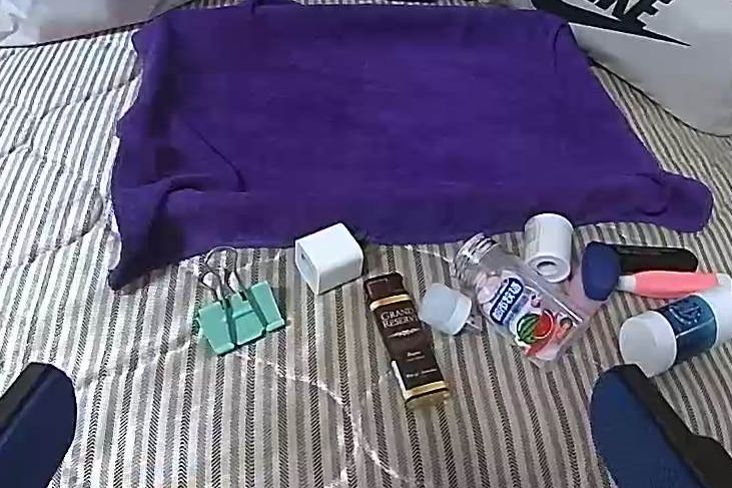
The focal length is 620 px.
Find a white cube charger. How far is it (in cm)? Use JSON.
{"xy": [330, 259], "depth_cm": 32.7}
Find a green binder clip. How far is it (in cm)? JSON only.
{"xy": [241, 318], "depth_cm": 31.3}
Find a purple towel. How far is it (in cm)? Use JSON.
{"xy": [280, 118], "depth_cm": 43.0}
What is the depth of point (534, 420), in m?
0.288
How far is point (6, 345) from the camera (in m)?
0.301
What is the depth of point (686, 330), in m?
0.291
